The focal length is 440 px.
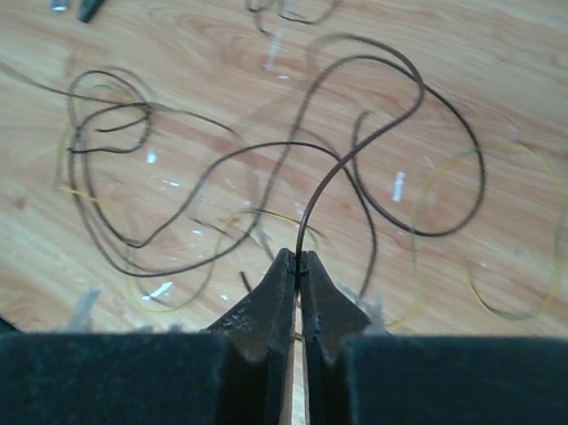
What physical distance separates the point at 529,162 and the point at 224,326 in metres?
0.341

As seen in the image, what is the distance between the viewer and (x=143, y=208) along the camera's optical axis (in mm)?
451

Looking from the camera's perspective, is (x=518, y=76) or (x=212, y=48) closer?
(x=518, y=76)

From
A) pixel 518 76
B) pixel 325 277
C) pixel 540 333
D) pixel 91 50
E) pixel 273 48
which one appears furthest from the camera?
pixel 91 50

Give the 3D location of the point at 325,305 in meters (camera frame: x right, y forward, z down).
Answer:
(0.009, 0.095, 0.020)

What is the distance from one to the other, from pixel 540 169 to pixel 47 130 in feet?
1.678

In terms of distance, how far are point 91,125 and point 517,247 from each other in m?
0.445

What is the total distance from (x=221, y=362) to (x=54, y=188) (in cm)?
52.3

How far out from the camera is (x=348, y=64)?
1.331 feet

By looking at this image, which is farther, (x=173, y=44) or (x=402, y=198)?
(x=173, y=44)

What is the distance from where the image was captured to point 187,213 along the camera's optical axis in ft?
1.426

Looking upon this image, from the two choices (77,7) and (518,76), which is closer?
(518,76)

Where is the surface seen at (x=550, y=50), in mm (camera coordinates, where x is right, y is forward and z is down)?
(225, 352, -136)

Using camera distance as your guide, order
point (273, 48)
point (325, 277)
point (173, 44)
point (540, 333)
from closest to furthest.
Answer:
1. point (325, 277)
2. point (540, 333)
3. point (273, 48)
4. point (173, 44)

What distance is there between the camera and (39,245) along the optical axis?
48.5 cm

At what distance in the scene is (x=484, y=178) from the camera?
0.354m

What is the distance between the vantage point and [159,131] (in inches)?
18.10

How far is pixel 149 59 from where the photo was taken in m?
0.478

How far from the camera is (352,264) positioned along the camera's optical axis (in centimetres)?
37.7

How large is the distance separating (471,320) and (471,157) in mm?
134

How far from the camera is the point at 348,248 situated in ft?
1.247

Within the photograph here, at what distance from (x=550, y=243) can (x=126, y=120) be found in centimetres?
42.5

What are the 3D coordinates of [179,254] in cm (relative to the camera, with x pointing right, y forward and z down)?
(-10.1, 43.0, 4.1)
